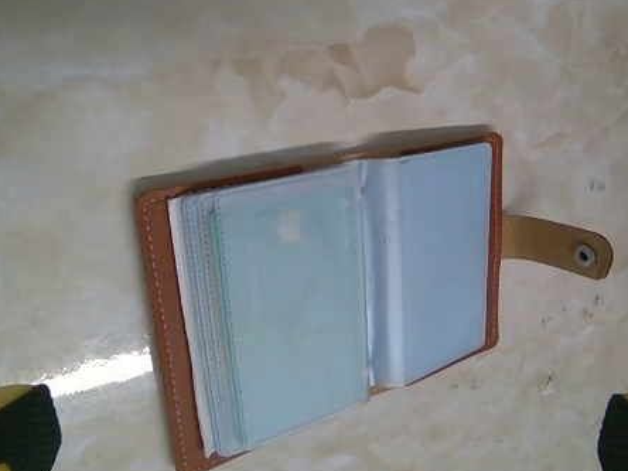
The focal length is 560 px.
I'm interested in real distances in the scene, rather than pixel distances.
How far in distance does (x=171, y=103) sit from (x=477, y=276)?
0.149 metres

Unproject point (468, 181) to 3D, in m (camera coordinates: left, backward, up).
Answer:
(-0.064, -0.230, 0.022)

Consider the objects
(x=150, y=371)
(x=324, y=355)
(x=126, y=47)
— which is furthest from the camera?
(x=324, y=355)

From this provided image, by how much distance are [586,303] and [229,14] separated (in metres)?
0.254

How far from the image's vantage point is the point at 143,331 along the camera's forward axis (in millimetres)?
183

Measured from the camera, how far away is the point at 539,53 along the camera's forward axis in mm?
249

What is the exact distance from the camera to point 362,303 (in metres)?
0.212

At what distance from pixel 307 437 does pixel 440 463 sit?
8.7 cm

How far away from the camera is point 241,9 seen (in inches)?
6.86

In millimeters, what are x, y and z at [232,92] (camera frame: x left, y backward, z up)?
(26, -179, 46)

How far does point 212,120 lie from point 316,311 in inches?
3.00

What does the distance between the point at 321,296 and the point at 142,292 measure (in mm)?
62

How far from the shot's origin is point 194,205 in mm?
173

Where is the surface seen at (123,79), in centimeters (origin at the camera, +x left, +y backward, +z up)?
(5.6, -16.2, 4.6)

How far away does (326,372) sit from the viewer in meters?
0.210

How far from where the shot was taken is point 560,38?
0.834 feet

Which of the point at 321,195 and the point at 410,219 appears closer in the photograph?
the point at 321,195

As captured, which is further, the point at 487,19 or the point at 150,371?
the point at 487,19

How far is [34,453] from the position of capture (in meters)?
0.091

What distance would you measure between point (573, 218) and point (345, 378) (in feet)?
0.522

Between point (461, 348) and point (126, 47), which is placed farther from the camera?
point (461, 348)

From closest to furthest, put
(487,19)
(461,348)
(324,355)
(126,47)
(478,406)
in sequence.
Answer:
1. (126,47)
2. (324,355)
3. (487,19)
4. (461,348)
5. (478,406)

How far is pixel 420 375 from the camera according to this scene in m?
0.237
